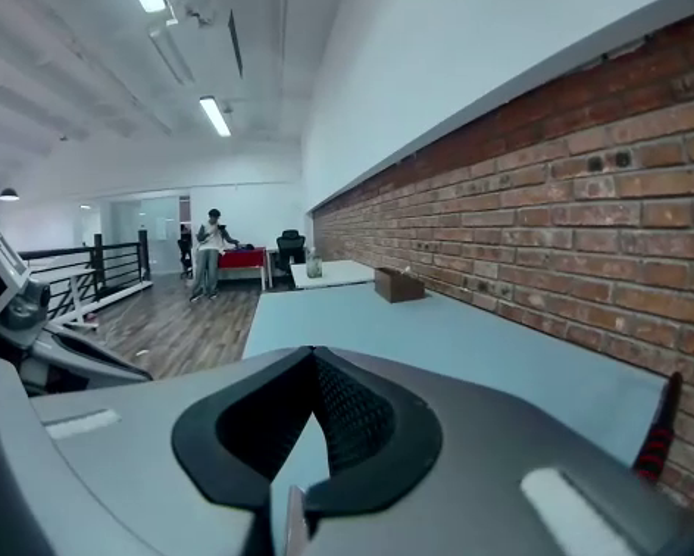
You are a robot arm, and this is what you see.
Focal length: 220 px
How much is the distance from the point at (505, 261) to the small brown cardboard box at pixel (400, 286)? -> My estimate is 39.0 centimeters.
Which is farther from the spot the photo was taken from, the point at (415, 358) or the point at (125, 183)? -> The point at (125, 183) is farther.
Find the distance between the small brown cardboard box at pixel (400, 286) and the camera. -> About 90.2 centimeters from the camera.
